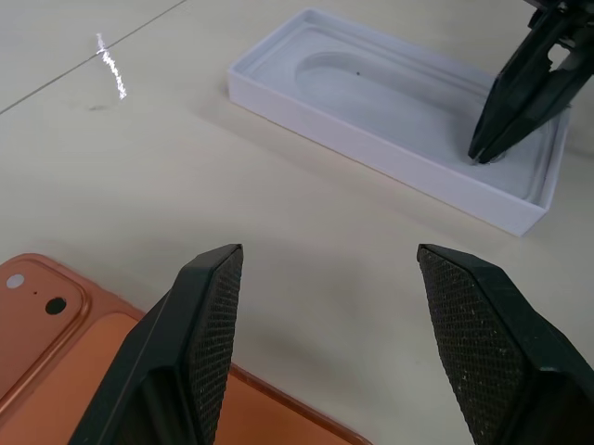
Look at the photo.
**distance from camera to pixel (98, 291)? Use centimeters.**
13.0 centimeters

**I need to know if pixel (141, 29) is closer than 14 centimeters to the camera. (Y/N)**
N

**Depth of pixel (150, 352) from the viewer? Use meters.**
0.061 meters

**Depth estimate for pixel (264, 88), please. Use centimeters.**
18.7 centimeters

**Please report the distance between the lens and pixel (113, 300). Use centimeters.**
12.6 centimeters

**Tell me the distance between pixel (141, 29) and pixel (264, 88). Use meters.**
0.114 meters

